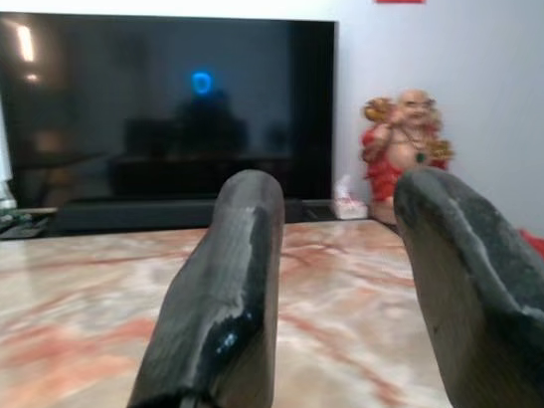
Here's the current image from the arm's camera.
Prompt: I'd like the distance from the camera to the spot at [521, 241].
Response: Its depth is about 6.6 centimetres.

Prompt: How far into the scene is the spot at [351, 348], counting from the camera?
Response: Close to 40.5 centimetres.

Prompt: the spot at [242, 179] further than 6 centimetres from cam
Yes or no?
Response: Yes.

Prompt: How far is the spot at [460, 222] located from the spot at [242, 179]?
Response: The distance is about 4.7 centimetres.

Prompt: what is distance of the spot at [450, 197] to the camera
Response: About 7.7 centimetres.

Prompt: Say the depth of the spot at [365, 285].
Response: Around 54.4 centimetres.

